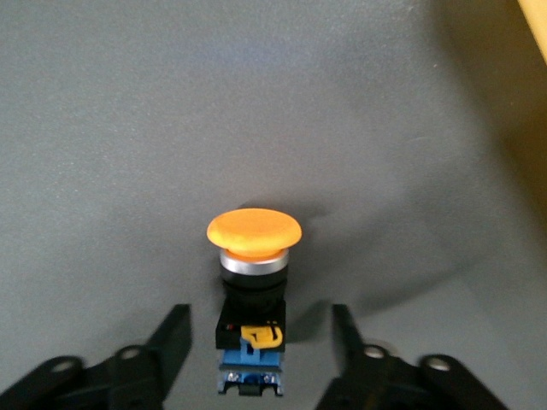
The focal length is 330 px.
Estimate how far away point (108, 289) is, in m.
0.17
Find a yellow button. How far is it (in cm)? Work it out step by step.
Position in the image: (251, 232)
Edges: (207, 234), (301, 234)
Size in the image = 301 - 207 = 94 px
True size ≈ 4.0 cm
Depth = focal length * true size / size in the image = 330 * 4.0 / 94 = 14.0 cm
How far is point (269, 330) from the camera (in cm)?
13.8
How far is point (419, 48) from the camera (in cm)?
13.5
